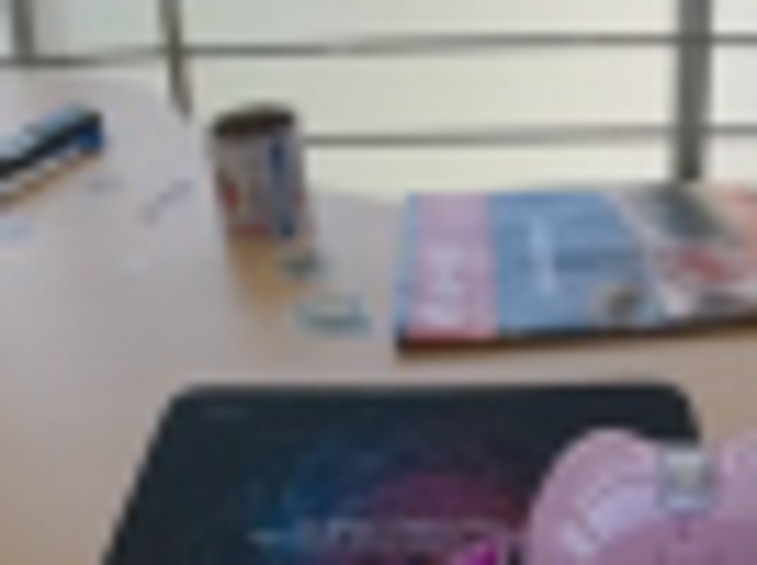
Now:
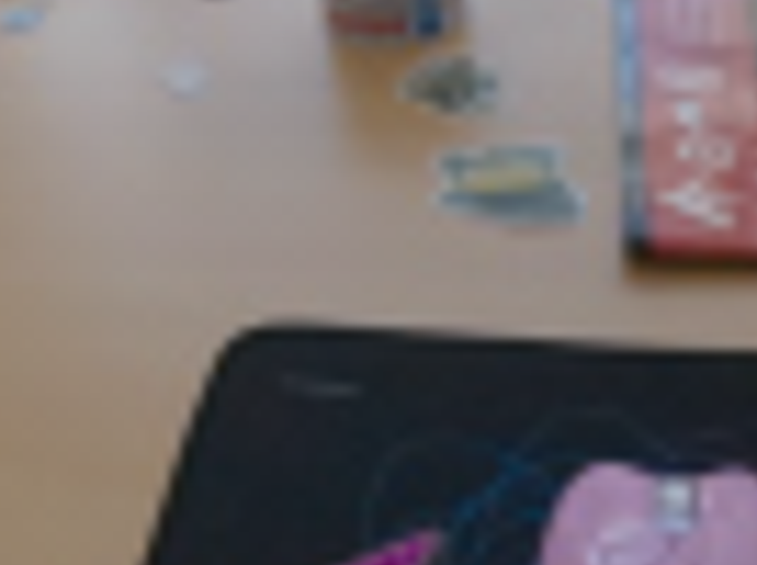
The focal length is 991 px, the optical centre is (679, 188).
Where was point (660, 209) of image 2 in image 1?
[417, 320]
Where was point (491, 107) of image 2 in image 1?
[326, 274]
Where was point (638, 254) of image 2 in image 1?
[403, 344]
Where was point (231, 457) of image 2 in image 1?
[177, 447]
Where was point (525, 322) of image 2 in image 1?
[338, 379]
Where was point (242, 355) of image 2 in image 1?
[182, 403]
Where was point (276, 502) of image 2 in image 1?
[201, 464]
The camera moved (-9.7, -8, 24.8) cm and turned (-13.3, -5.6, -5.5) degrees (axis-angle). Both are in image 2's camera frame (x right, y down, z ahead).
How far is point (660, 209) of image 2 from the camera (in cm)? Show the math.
In image 1: (417, 320)
Lens distortion: too large to triangulate
Depth ≈ 36.3 cm
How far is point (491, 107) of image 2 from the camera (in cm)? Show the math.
In image 1: (326, 274)
Lens distortion: too large to triangulate
Depth ≈ 41.8 cm
